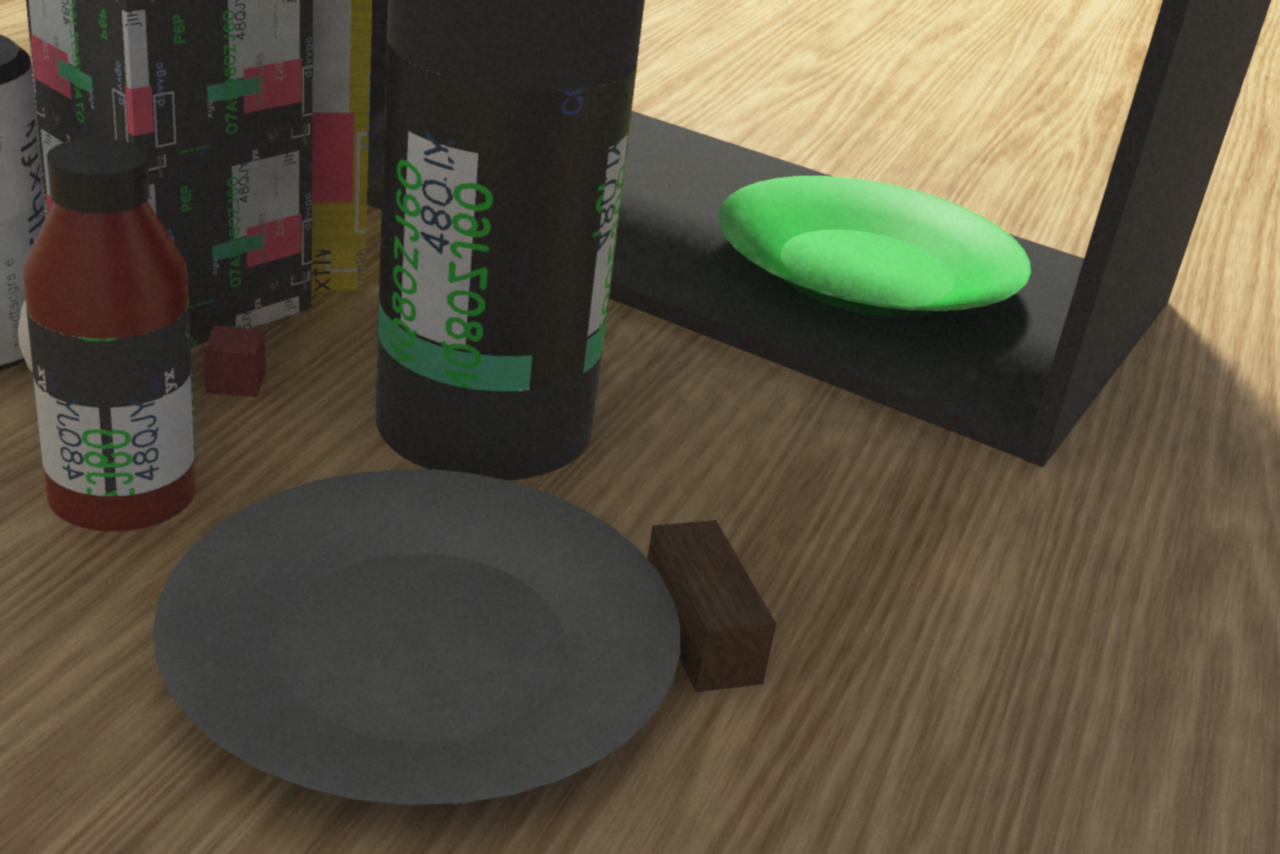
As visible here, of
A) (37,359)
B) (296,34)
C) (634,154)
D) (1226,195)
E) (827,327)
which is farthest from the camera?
(1226,195)

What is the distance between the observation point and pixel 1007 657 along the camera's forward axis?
511 millimetres

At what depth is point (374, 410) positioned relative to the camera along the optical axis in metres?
0.60

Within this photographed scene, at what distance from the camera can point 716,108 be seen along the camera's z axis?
963mm

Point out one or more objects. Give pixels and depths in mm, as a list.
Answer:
- plate [416, 636]: 477 mm

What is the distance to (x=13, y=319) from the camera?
22.81 inches

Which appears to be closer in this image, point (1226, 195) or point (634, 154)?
point (634, 154)

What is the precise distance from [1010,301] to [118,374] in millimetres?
442

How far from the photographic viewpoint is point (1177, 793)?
46.3 cm

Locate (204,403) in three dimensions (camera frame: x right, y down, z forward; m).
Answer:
(-0.173, -0.009, 0.587)

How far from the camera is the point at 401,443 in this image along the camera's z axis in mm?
569

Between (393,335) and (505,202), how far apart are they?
78 mm

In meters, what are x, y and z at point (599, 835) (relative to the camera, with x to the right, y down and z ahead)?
(-0.011, 0.116, 0.420)

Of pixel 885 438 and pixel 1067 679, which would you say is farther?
pixel 885 438

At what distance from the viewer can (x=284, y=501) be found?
512 mm

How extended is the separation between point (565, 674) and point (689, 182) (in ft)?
1.37

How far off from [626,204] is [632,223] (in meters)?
0.02

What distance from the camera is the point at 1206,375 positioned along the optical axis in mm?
716
